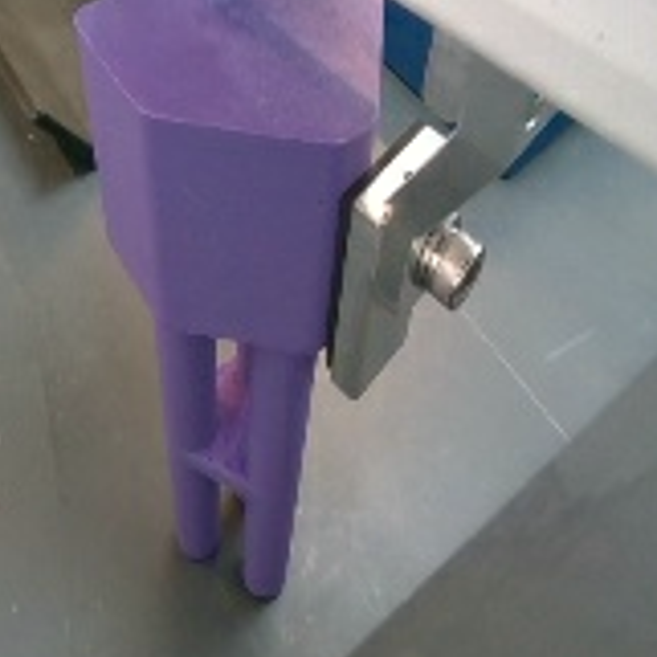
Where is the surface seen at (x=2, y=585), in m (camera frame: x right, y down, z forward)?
(-0.113, 0.067, 0.204)

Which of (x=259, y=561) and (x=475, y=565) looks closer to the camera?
(x=259, y=561)

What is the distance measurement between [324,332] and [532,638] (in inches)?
3.99

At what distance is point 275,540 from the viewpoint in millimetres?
192

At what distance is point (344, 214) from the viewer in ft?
0.384

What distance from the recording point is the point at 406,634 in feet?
0.673

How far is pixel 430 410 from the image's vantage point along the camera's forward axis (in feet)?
0.876

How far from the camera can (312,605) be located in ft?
0.725

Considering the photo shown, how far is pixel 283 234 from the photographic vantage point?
119 millimetres

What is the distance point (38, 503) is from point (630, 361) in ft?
0.824

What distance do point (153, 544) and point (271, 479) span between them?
0.073m

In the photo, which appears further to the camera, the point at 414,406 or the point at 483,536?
the point at 414,406

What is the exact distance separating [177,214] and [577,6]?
73 millimetres

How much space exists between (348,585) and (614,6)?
184 millimetres

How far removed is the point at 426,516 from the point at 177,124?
0.170 m

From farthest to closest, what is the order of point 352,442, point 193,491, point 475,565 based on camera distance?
point 352,442, point 475,565, point 193,491

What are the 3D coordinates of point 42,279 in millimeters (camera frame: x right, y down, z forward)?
(-124, -16, 265)

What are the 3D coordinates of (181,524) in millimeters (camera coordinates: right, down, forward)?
(-49, 49, 207)

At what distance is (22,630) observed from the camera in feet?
0.652

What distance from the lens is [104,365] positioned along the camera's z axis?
25.1cm

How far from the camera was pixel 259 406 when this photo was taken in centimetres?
15.7

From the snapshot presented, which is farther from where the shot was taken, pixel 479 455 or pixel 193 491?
pixel 479 455

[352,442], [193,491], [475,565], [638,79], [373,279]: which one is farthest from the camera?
[352,442]
